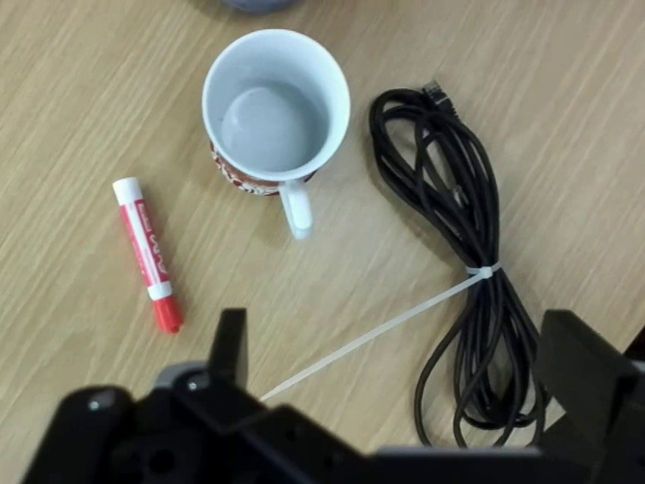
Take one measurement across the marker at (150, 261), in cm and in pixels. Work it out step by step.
True size ≈ 12.1 cm
Edges: (123, 179), (174, 332)
Apparent size = √((174 - 123)² + (332 - 179)²) = 161 px
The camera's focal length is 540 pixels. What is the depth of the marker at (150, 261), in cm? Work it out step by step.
Depth = focal length × true size / apparent size = 540 × 12.1 / 161 = 40.6 cm
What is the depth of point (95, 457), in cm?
9.2
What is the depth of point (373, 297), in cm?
43.9
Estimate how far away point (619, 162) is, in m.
0.46
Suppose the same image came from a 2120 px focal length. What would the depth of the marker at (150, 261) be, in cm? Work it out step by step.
Depth = focal length × true size / apparent size = 2120 × 12.1 / 161 = 159.3 cm
